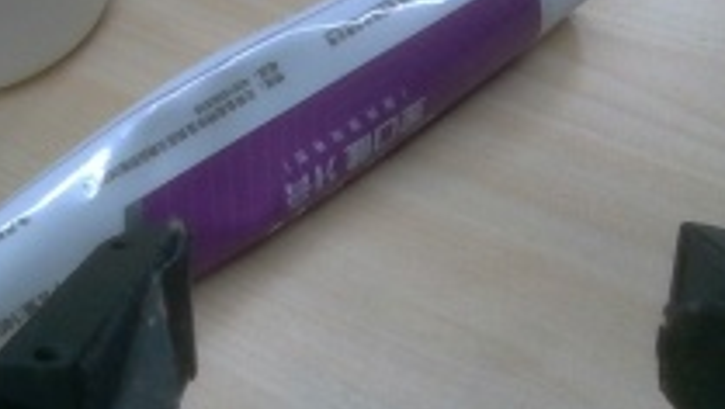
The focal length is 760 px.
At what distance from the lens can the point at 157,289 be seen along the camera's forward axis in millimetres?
86

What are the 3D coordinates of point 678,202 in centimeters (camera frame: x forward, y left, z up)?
(15.9, -6.6, 0.0)

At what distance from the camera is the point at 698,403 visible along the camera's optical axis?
8.5 centimetres

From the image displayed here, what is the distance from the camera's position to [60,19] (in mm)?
198

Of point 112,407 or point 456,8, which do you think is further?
point 456,8

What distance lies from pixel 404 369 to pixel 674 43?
0.355ft

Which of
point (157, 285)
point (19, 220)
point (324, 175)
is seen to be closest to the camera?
point (157, 285)

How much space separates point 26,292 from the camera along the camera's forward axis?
13.3cm

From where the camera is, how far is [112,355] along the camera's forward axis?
73 mm

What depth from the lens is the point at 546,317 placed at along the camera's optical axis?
0.146 m

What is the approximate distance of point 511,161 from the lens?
0.170 m

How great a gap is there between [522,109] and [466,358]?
0.066 metres

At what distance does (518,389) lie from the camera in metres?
0.138

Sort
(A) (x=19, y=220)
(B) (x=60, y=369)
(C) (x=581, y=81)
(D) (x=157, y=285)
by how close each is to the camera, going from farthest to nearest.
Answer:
1. (C) (x=581, y=81)
2. (A) (x=19, y=220)
3. (D) (x=157, y=285)
4. (B) (x=60, y=369)

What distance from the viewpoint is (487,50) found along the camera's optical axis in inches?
6.63

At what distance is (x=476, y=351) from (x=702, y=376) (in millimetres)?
62

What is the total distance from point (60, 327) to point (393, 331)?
8.4 cm

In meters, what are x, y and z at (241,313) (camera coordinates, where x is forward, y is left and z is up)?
(0.154, 0.025, -0.022)

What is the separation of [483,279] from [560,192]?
2.8 cm

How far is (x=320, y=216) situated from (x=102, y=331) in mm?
95

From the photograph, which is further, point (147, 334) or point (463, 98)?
point (463, 98)

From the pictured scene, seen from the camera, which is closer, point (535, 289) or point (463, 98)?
point (535, 289)

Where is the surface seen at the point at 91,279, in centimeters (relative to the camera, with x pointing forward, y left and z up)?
(8.3, 3.0, -0.8)
